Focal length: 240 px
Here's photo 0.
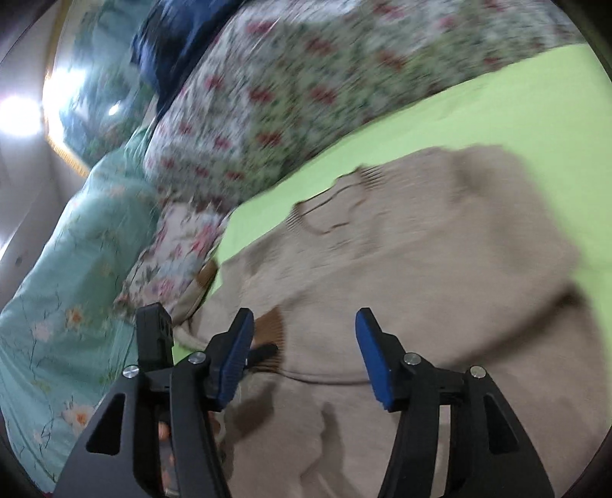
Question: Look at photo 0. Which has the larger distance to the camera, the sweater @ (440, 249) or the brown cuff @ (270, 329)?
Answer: brown cuff

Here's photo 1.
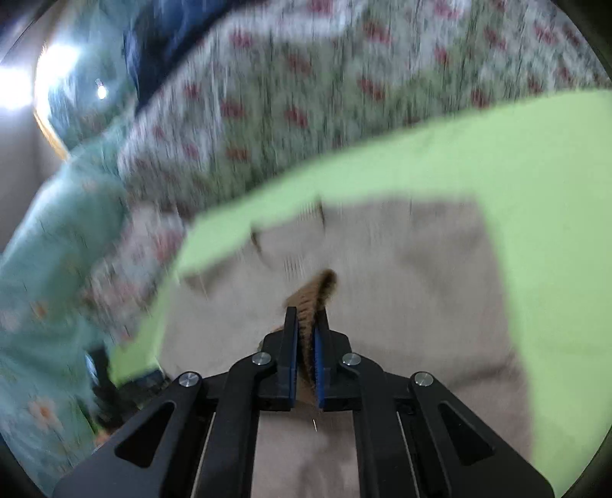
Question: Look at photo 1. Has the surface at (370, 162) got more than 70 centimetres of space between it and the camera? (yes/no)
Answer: No

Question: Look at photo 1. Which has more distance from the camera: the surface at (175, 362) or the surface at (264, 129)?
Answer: surface at (264, 129)

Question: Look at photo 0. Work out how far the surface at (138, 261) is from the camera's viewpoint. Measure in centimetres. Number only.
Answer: 56.3

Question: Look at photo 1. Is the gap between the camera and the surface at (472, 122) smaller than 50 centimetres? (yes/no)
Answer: Yes

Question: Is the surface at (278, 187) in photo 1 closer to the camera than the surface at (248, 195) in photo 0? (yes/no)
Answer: Yes

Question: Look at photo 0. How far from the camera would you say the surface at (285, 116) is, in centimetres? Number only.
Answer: 40.9

